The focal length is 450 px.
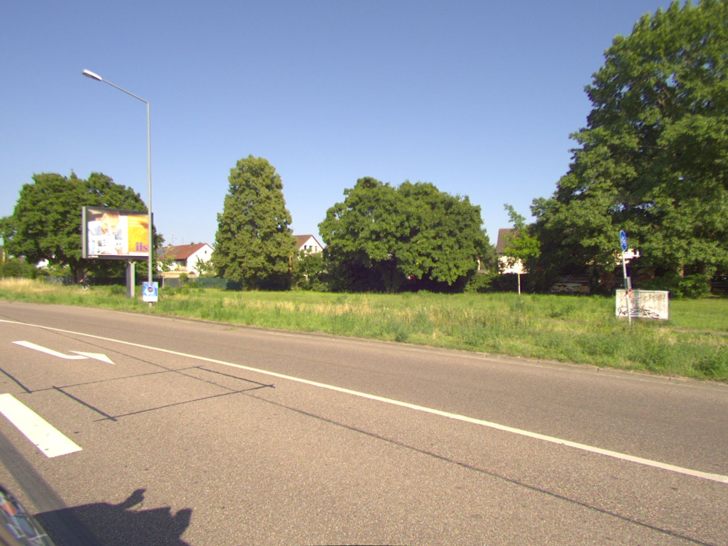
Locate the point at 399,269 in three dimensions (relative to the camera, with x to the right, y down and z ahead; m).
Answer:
(2.96, -0.31, 38.14)

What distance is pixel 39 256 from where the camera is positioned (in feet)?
197

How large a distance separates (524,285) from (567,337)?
3856 cm

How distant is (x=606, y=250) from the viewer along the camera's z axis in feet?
103

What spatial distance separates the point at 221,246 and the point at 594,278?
38.5 metres

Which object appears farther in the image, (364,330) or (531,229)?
(531,229)

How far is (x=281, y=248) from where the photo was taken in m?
49.6

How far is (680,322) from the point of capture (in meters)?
14.6

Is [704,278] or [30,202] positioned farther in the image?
[30,202]

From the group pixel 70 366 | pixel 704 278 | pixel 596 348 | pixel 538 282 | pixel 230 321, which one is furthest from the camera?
pixel 538 282

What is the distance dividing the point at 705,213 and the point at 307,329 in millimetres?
27273

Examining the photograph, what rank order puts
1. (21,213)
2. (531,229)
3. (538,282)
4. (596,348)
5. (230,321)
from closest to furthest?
(596,348) < (230,321) < (531,229) < (538,282) < (21,213)

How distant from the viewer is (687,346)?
27.1 feet

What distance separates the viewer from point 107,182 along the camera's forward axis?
60.4m

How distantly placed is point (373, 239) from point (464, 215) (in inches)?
321

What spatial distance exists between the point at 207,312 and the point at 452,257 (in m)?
25.0

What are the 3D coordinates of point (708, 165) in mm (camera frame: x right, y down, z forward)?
(24018, -7305, 31791)

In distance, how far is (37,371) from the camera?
7.25m

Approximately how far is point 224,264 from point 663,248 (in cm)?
3979

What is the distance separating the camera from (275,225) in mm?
49462

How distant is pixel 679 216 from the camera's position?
28.1 metres

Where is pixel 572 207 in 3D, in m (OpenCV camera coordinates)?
(15.59, -4.78, 34.04)

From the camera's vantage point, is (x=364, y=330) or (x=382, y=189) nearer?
(x=364, y=330)
